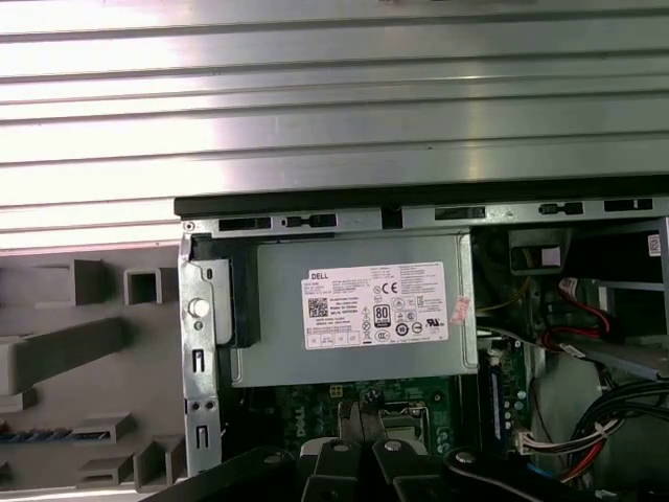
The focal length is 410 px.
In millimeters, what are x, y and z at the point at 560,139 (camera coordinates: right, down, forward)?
(216, -111, 391)

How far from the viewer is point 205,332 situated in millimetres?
207

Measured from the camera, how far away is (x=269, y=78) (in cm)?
38.4

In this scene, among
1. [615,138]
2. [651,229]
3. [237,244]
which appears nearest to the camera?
[237,244]

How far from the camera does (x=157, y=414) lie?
14.43 inches

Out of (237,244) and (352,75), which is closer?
(237,244)

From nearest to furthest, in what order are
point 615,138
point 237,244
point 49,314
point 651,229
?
1. point 237,244
2. point 651,229
3. point 49,314
4. point 615,138

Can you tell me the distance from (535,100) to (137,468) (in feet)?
1.563

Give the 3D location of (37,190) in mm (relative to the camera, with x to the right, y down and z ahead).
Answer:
(-275, -60, 378)

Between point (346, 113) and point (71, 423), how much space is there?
374 mm

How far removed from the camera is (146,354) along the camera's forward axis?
14.49 inches

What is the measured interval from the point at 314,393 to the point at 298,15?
348 mm

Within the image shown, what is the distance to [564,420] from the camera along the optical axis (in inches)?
14.66

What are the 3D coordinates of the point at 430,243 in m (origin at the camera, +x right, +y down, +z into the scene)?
(0.052, -0.007, 0.224)

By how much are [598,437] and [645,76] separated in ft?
1.106

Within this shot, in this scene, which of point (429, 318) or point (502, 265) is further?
point (502, 265)

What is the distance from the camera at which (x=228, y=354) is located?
218mm

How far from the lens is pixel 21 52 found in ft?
1.247

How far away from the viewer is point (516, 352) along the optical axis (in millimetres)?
364

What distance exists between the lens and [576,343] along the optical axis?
11.85 inches

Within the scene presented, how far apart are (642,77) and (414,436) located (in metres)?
0.401

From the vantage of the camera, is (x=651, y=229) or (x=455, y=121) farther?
(x=455, y=121)

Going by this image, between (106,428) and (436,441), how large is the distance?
28.3 cm
